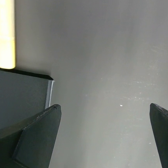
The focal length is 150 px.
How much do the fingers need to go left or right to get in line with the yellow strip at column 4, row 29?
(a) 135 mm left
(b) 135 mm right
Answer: a
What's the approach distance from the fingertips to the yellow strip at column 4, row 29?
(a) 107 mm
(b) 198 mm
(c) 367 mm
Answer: a
